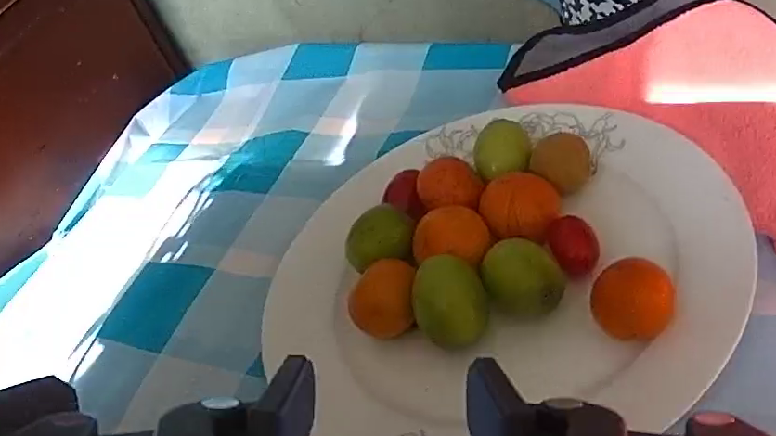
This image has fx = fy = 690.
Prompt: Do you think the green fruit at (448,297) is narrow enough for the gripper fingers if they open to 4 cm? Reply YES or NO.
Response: YES

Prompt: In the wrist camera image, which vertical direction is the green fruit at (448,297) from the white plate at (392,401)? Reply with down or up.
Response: up

